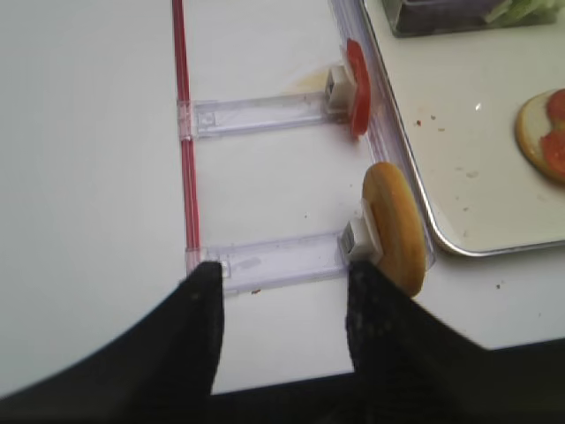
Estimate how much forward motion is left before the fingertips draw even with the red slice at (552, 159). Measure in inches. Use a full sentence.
The fingertips would draw level with the red slice at (552, 159) after a forward move of 9.7 inches.
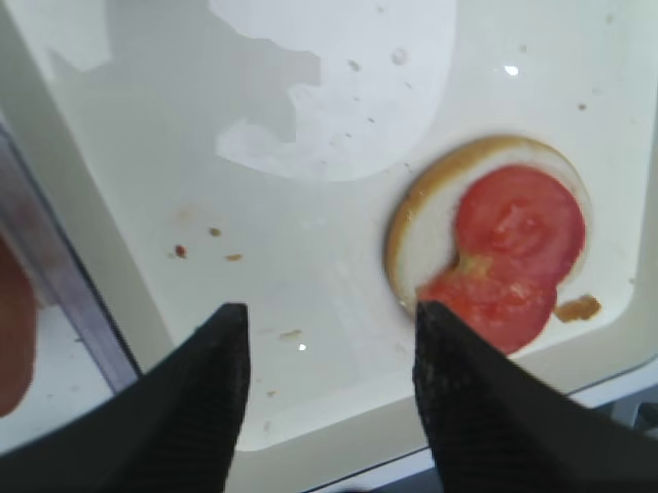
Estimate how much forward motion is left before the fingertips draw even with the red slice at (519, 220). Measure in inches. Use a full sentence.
The fingertips would draw level with the red slice at (519, 220) after a forward move of 3.4 inches.
